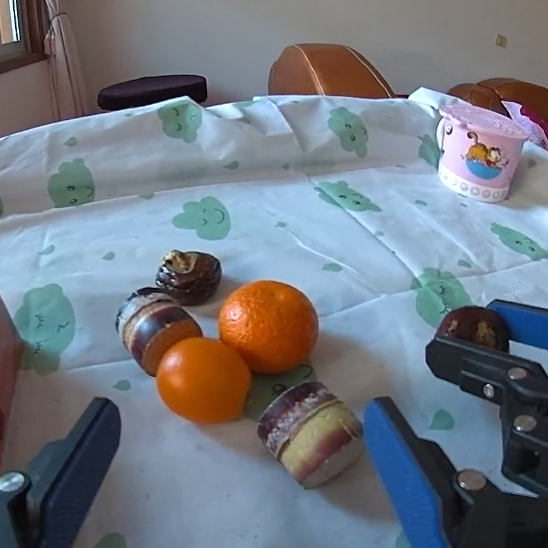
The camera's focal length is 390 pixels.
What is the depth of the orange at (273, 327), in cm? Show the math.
Physical size ≈ 4.4 cm
Endpoints: (235, 290), (305, 359)
Size in the image = √((305 − 235)² + (359 − 290)²) = 98 px
Depth = focal length × physical size ÷ size in the image = 390 × 4.4 ÷ 98 = 17.5 cm
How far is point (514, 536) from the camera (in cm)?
5.4
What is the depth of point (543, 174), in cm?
33.0
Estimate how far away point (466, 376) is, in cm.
12.3
